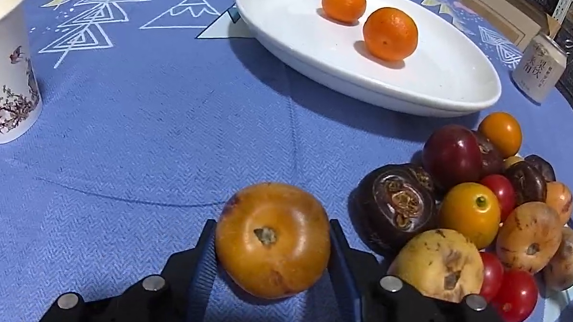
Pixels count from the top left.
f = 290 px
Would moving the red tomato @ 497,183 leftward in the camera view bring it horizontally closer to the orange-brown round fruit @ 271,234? Yes.
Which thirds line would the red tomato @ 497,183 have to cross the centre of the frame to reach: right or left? Left.
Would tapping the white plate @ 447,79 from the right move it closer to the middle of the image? Yes.
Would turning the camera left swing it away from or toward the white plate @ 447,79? Away from.
